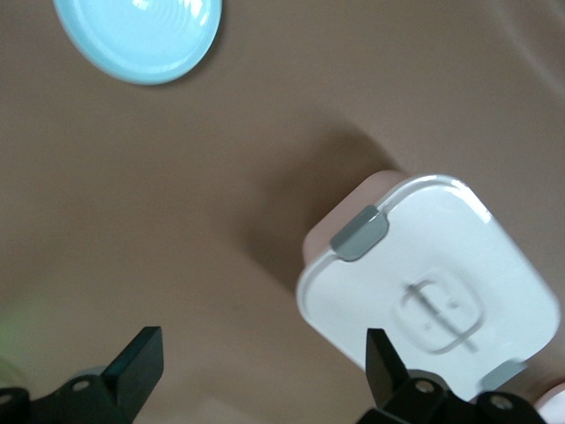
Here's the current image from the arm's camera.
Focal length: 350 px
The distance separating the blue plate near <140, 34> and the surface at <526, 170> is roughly 584 mm.
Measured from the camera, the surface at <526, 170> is 533 mm away.
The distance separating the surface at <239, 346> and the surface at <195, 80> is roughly 437 mm.
